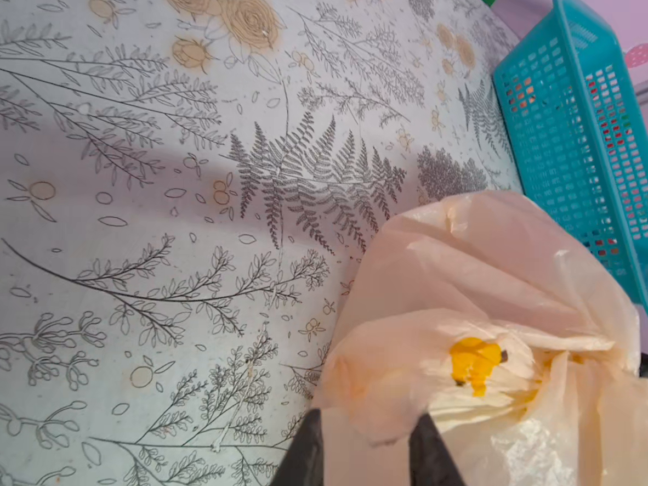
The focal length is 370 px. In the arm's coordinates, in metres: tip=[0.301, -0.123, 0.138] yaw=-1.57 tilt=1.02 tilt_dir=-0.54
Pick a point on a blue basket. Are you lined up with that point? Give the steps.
Blue basket: pixel (587, 167)
Spot straight below the gripper: (201, 399)
Gap right in the picture ~ 0.345 m
Gap up in the picture ~ 0.198 m
Picture right, in the arm's axes = (cos(yaw), sin(yaw)) = (cos(-1.57), sin(-1.57)) = (0.001, -1.000)
Picture up, in the arm's axes = (-sin(yaw), cos(yaw)) = (1.000, 0.001)
Move = gap right * picture right + gap up * picture up = 0.345 * (0.001, -1.000) + 0.198 * (1.000, 0.001) = (0.198, -0.345) m
Goal = tip + move = (0.301, -0.123) + (0.198, -0.345) = (0.499, -0.468) m
Distance to move = sqrt(0.198**2 + (-0.345)**2) = 0.398 m
Lined up (within 0.02 m)? 0.398 >= 0.02, so no
